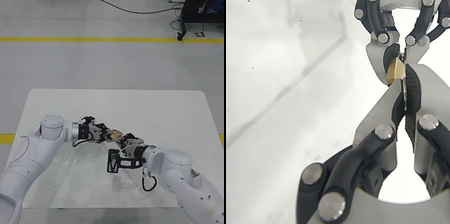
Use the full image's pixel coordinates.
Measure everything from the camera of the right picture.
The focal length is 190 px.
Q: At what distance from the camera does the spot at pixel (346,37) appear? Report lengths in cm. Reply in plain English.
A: Measured from the camera, the spot at pixel (346,37) is 27 cm away.
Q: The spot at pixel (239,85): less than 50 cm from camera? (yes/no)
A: Yes.
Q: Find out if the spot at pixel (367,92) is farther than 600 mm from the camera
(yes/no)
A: No.
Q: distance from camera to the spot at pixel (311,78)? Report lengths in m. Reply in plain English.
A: From the lens, the spot at pixel (311,78) is about 0.25 m away.
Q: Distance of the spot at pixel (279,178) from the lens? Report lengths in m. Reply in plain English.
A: From the viewpoint of this photo, the spot at pixel (279,178) is 0.25 m away.
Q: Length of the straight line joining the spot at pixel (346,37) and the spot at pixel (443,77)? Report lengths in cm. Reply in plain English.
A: The Euclidean distance from the spot at pixel (346,37) to the spot at pixel (443,77) measures 27 cm.
